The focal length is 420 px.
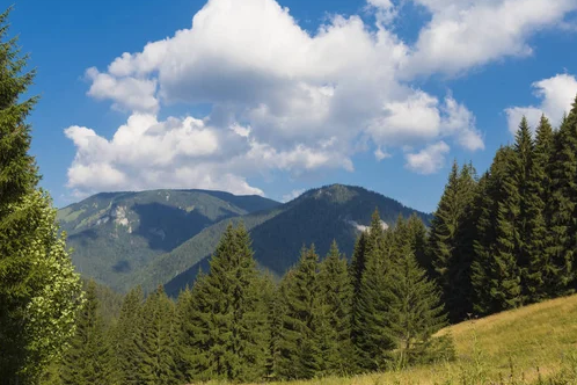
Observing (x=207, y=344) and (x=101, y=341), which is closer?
(x=207, y=344)

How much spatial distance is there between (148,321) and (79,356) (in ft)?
55.1

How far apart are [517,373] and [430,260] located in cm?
5755

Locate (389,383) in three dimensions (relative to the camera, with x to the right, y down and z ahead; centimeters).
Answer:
(147, 276, 597)

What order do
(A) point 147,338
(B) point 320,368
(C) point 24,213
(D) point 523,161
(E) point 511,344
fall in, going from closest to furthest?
(C) point 24,213, (E) point 511,344, (B) point 320,368, (D) point 523,161, (A) point 147,338

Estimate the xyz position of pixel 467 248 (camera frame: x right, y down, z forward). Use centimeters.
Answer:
(2334, 735, 5417)

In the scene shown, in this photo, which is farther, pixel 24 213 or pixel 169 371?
pixel 169 371

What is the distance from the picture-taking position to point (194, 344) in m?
43.4

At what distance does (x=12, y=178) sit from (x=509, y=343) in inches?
1294

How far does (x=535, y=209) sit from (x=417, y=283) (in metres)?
21.4

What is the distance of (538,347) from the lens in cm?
2629

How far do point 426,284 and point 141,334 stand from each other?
59.1 m

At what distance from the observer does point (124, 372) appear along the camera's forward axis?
250 feet

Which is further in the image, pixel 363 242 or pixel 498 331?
pixel 363 242

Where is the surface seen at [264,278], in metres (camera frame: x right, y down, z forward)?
(-4.47, 16.36, 78.36)

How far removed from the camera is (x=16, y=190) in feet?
31.0

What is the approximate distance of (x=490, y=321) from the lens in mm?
38192

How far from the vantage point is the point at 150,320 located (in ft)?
233

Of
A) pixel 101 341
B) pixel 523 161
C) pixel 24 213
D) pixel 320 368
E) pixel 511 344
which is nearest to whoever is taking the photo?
pixel 24 213

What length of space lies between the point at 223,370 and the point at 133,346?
45404mm

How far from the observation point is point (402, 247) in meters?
57.7

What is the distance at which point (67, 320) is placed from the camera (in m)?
18.8

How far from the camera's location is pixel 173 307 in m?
73.9
